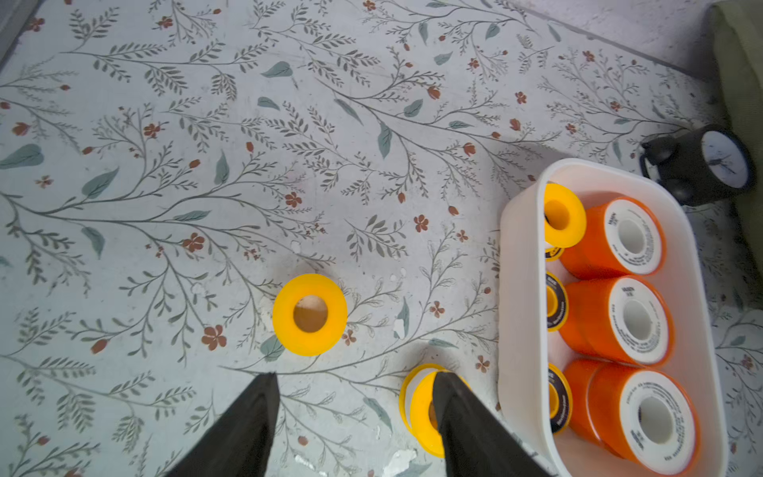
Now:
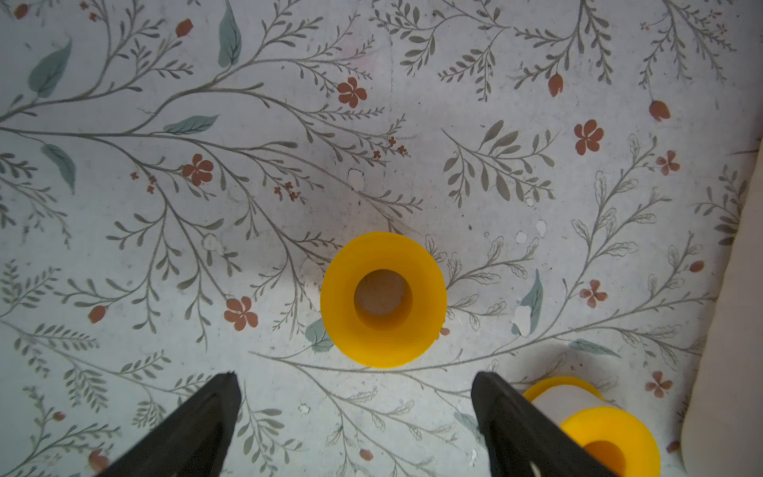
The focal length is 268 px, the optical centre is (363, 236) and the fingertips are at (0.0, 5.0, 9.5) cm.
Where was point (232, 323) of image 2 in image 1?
[207, 345]
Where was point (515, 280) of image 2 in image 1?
[392, 303]
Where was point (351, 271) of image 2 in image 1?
[292, 302]
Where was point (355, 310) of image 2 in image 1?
[296, 328]
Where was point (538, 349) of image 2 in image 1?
[411, 346]
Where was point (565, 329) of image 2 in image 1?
[424, 332]
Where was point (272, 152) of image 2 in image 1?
[244, 232]
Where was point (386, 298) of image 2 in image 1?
[315, 319]
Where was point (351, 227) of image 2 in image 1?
[292, 275]
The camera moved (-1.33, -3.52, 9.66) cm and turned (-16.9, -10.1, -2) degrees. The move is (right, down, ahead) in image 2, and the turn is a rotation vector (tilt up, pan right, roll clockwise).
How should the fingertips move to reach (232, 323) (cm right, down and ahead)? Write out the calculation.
In image 1: (207, 345)
Lens distortion: small
Without the rotation = (207, 345) rotated by (16.9, 10.1, 2) degrees = (271, 252)
Shift in y = 252 - 323 = -71 px
Pixels from centre = 252 - 236 = 16 px
Depth = (focal length * move down - pixels from centre * move ahead) / shift = (268 * (-3.52) - 16 * 9.66) / (-71) = (-943.36 - 154.56) / (-71) = -1097.92 / (-71) = 15.5 cm
Right of the camera: about -7.5 cm
Down from the camera: about 4.8 cm
From the fingertips = (right, down, depth) - fingertips = (-7.5, 4.8, 15.5) - (0.0, 5.0, 9.5) = (-7.5, -0.2, 6.0) cm
Between the fingers? no
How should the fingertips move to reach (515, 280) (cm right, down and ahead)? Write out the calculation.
In image 1: (392, 303)
Lens distortion: small
Without the rotation = (392, 303) rotated by (16.9, 10.1, 2) degrees = (439, 225)
Shift in x = 439 - 515 = -76 px
Pixels from centre = 439 - 363 = 76 px
Depth = (focal length * move right - pixels from centre * move ahead) / shift = (268 * (-1.33) - 76 * 9.66) / (-76) = (-356.44 - 734.16) / (-76) = -1090.6 / (-76) = 14.3 cm
Right of the camera = (x - centre x) * depth / focal length = (515 - 363) * 14.3 / 268 = 8.1 cm
Down from the camera = (y - centre y) * depth / focal length = (280 - 236) * 14.3 / 268 = 2.3 cm
From the fingertips = (right, down, depth) - fingertips = (8.1, 2.3, 14.3) - (0.0, 5.0, 9.5) = (8.1, -2.7, 4.8) cm
Between the fingers? no
